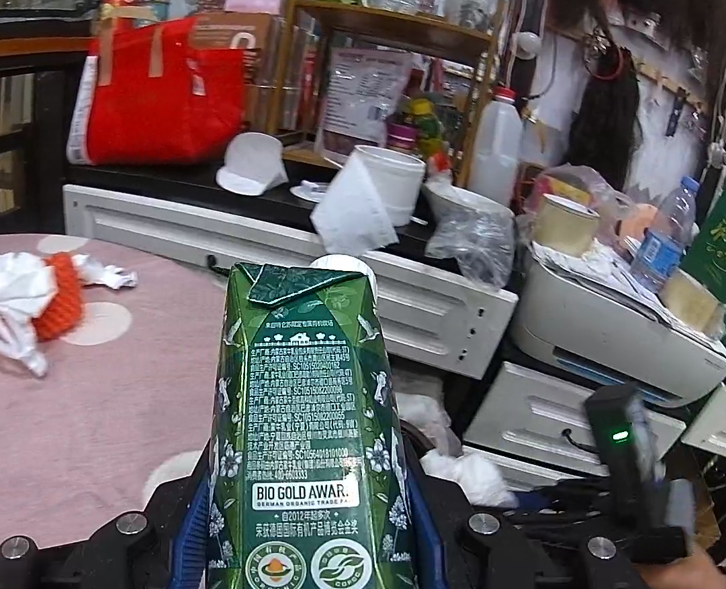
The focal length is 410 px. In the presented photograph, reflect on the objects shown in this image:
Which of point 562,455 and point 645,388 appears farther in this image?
point 562,455

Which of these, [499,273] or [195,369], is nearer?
[195,369]

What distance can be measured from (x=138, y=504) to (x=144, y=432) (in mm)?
54

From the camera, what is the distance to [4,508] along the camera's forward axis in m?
0.136

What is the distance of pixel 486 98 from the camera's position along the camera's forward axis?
63.3 cm

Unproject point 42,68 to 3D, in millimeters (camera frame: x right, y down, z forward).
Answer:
(-761, -608, 685)

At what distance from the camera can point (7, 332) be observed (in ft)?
0.688

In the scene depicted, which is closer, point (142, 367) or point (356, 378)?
point (356, 378)

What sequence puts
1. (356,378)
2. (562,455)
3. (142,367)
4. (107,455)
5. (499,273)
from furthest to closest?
(562,455)
(499,273)
(142,367)
(107,455)
(356,378)

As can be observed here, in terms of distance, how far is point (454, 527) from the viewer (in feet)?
0.247

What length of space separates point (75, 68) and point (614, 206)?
4.394 ft

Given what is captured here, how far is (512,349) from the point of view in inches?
23.44

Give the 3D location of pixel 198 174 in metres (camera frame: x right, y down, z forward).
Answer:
(-0.255, -0.197, 0.603)

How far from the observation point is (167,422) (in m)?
0.232

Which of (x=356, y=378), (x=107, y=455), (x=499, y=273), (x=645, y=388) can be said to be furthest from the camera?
(x=645, y=388)

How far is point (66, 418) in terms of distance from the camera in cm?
20.6

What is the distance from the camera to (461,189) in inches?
24.33

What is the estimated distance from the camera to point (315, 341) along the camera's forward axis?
0.345ft

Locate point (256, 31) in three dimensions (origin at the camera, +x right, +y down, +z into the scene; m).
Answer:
(-0.189, -0.530, 0.679)

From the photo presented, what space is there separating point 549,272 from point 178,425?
0.462 meters

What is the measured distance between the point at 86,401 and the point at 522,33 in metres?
0.875

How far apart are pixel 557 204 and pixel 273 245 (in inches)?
16.31

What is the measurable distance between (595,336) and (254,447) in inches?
21.71
